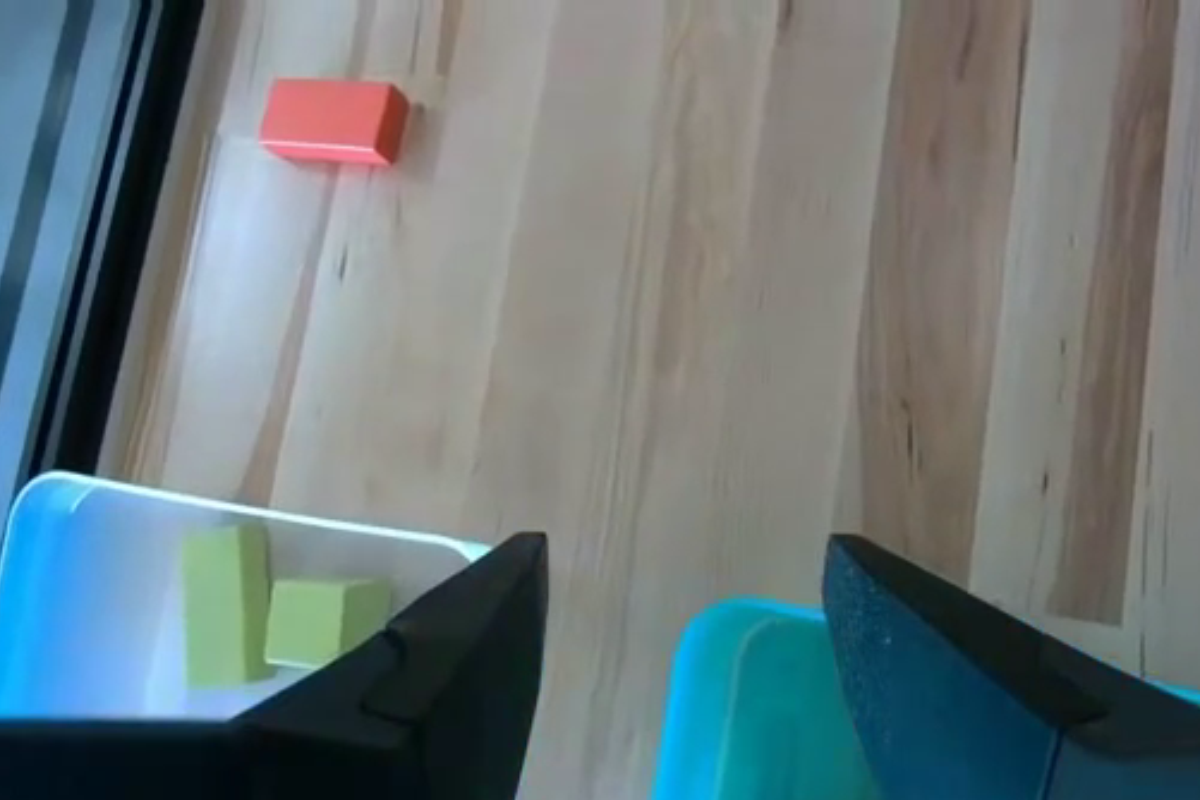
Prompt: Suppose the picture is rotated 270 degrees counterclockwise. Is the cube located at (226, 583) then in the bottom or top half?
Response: top

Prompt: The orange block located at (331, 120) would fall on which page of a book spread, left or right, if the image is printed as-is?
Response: left

